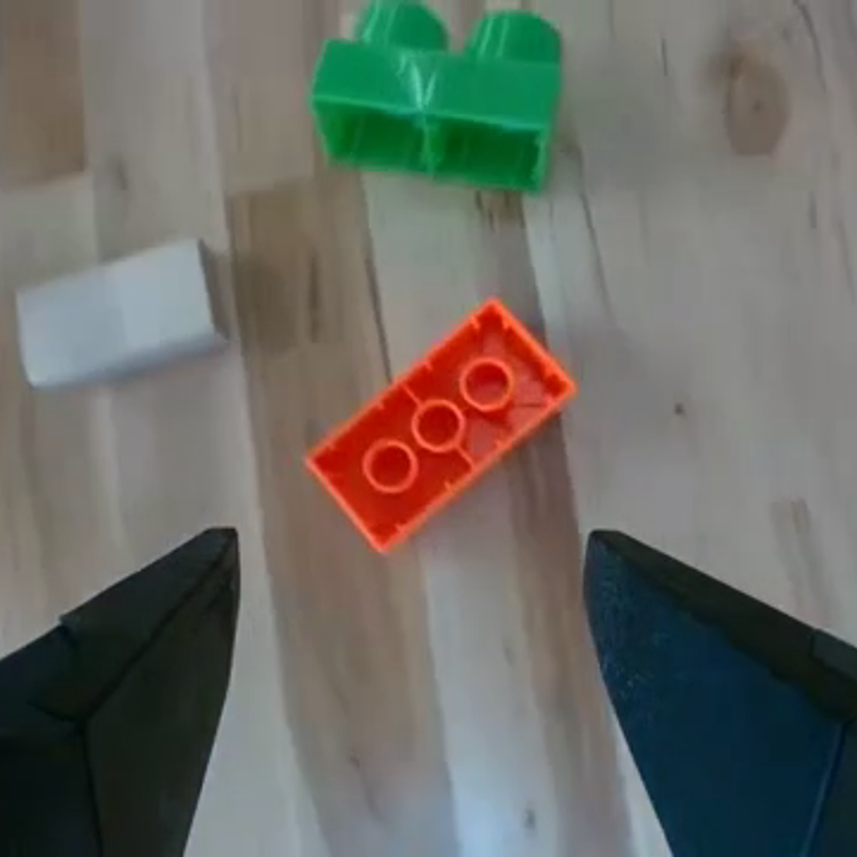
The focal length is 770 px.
* **est. length of the red-orange block at 484,389:** 64mm
* **the red-orange block at 484,389 physical width:** 32mm
* **the white block at 115,320 - width:** 32mm
* **Distance (the green block at 432,110, the red-orange block at 484,389):** 72mm
